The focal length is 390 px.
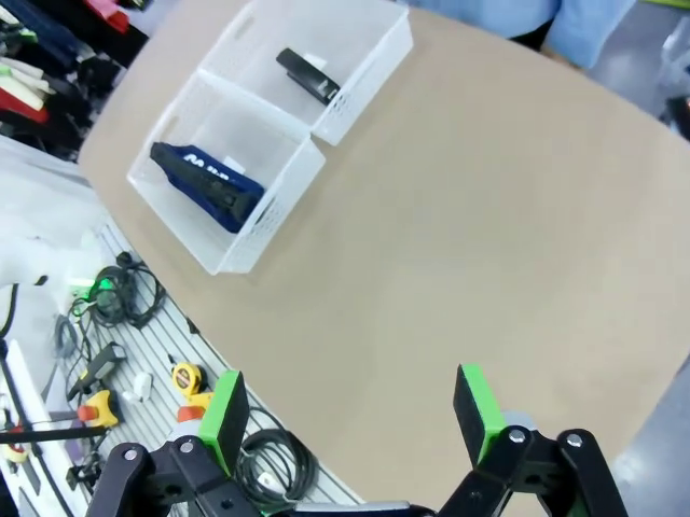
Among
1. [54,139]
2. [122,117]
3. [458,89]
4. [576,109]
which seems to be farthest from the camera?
[54,139]

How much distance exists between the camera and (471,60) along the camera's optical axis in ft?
1.497

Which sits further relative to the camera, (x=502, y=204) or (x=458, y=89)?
(x=458, y=89)

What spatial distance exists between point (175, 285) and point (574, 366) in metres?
0.574

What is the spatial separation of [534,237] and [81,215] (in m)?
2.165

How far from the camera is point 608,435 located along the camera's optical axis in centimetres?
32.8

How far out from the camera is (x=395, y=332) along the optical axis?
44.4 cm

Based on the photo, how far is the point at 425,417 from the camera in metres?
0.413

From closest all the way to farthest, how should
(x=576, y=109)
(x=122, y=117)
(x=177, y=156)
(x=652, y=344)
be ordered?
1. (x=652, y=344)
2. (x=576, y=109)
3. (x=177, y=156)
4. (x=122, y=117)

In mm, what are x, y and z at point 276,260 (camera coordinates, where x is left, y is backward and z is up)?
(93, -521, 8)

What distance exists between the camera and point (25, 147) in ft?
5.294

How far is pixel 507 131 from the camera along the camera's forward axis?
0.426 metres

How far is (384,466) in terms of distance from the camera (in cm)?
42.0

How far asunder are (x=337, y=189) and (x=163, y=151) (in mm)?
274

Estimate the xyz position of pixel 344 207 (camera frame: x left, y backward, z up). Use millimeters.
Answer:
(1, -494, 74)

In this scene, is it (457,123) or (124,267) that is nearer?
(457,123)

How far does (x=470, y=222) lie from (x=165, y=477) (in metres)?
0.408

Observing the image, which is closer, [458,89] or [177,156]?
[458,89]

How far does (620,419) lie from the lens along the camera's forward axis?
0.326 metres

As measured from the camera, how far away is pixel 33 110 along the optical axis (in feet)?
4.516

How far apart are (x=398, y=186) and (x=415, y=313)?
0.155m

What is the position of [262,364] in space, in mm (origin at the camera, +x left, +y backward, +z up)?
(111, -504, -132)

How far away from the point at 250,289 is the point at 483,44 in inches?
18.47
